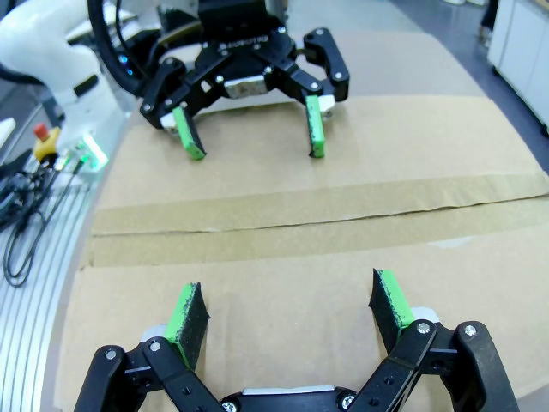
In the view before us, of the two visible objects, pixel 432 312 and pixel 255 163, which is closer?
pixel 432 312

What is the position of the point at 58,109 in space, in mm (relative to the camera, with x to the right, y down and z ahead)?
(-1568, -746, 1807)

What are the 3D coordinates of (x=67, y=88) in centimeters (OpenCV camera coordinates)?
(-37.1, -22.0, 44.3)

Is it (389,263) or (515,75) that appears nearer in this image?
(389,263)

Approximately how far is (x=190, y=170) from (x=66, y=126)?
0.51 meters

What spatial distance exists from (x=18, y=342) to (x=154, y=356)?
0.53m

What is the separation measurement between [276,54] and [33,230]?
61.8 cm

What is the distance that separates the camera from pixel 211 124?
0.820 ft

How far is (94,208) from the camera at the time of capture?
1.122 feet

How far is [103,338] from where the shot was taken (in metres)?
0.15

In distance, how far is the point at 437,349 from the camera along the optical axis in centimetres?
8.8

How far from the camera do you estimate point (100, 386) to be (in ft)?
0.24

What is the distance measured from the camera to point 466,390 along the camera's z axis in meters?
0.07

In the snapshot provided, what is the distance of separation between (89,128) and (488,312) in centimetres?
64.5

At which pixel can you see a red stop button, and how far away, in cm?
(41,133), 61.3 cm

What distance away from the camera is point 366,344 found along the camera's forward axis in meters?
0.14

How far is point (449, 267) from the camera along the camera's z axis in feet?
0.50

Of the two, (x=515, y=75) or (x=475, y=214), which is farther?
(x=515, y=75)
